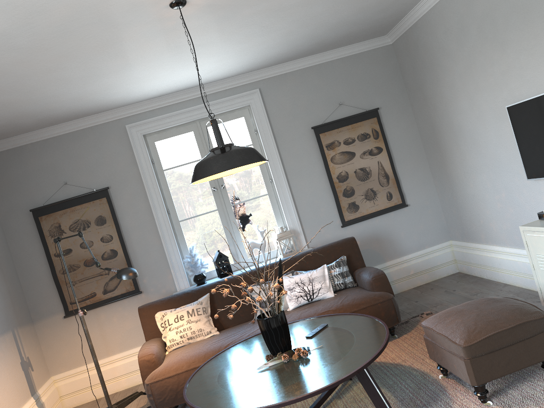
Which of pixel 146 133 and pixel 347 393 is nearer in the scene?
pixel 347 393

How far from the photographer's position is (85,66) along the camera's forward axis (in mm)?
3403

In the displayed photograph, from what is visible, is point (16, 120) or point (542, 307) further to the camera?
point (16, 120)

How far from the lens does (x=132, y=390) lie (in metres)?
4.67

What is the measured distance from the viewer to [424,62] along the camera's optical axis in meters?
4.71

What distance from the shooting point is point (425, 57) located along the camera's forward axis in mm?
4669

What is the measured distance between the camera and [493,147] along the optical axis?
13.3 ft

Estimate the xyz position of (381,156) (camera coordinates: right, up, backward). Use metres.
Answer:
(1.20, 0.49, -5.16)

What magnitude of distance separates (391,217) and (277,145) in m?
1.49

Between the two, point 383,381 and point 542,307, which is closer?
point 383,381

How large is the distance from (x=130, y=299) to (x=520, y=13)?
423 centimetres

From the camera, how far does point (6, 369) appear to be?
12.9 ft

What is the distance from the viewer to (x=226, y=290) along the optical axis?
111 inches

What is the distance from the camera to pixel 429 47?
4552 mm

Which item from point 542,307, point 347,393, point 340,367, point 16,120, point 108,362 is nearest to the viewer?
point 340,367

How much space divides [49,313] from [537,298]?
4496 mm

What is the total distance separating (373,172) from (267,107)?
4.44 ft

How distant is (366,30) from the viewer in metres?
4.72

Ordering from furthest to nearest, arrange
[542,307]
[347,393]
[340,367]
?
[542,307], [347,393], [340,367]

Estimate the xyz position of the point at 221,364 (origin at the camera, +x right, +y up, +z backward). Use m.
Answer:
(-0.33, -1.08, -3.10)

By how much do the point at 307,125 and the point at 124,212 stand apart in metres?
2.13

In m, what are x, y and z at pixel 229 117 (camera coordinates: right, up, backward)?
(-0.45, 0.89, -5.04)

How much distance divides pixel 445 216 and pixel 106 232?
12.0 feet
